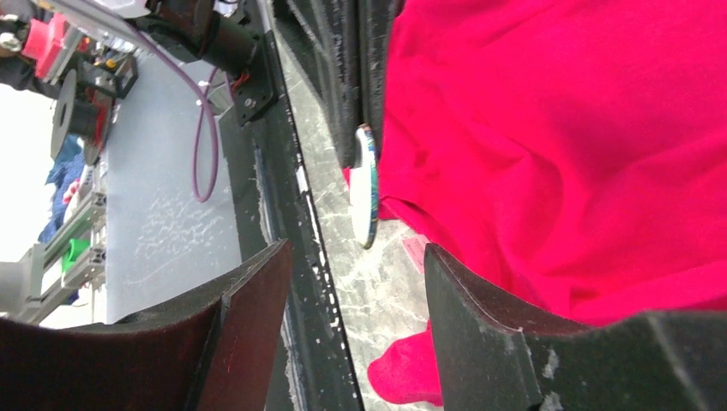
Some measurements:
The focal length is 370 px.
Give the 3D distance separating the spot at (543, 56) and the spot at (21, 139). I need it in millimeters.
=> 1709 mm
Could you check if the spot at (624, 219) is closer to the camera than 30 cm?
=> Yes
